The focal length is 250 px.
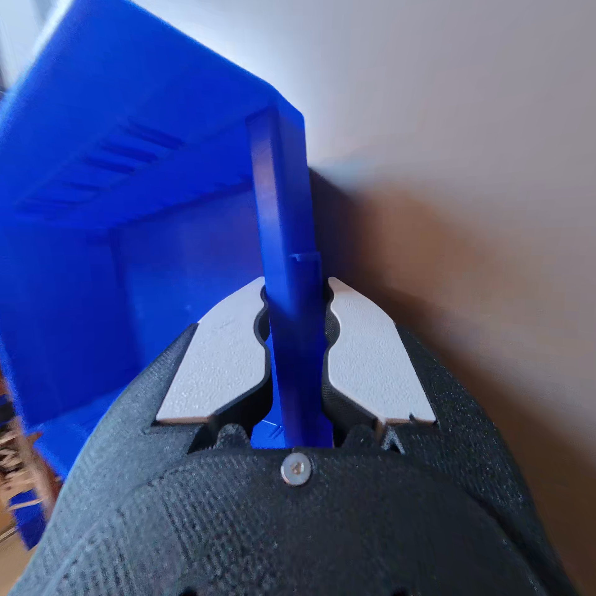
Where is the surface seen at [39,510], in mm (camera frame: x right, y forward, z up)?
(-1595, 1545, -1315)

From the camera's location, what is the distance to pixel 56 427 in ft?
0.778

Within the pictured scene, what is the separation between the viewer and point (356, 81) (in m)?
0.125

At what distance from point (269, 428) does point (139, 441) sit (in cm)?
14.7

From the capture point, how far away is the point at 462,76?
0.105 meters

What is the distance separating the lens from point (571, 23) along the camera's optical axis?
87 millimetres

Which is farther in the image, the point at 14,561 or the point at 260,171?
the point at 14,561

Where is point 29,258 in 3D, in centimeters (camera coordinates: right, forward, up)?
(-25.5, 23.8, 3.8)

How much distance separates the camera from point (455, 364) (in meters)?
0.127

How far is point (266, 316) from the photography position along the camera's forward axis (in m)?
0.103

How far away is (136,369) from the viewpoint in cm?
30.8

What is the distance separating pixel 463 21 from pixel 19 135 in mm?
206

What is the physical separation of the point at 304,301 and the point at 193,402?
0.205 ft

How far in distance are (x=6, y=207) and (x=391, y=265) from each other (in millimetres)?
303

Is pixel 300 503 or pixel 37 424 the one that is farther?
pixel 37 424

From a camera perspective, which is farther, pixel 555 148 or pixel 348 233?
pixel 348 233

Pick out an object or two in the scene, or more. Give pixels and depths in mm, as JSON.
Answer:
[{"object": "empty blue bin", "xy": [129, 225], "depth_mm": 258}]

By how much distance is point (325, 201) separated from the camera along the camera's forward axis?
5.73 inches
